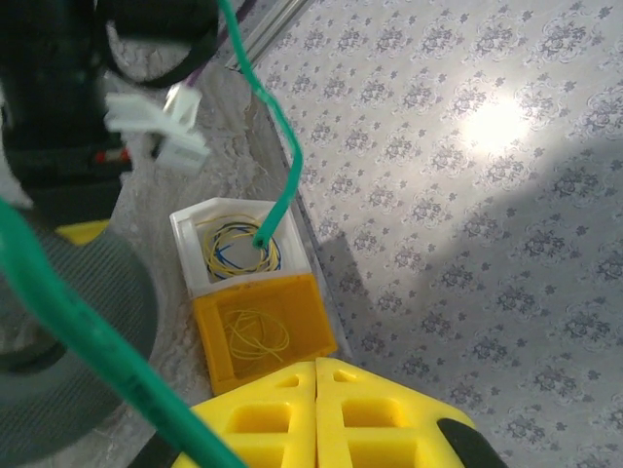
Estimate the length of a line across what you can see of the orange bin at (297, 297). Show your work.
True span ≈ 18.2 cm
Opposite edges: (203, 347), (324, 307)
Span in pixels = √((324 - 203)² + (347 - 307)²) = 127 px
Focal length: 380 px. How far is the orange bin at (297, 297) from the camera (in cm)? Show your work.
Distance from the camera = focal length · true span / span in pixels = 380 · 18.2 / 127 = 54.5 cm
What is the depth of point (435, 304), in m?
0.615
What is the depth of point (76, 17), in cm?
20.9
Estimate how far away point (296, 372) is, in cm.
8.4
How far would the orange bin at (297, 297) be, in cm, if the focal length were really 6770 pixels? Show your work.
Distance from the camera = focal length · true span / span in pixels = 6770 · 18.2 / 127 = 970.2 cm
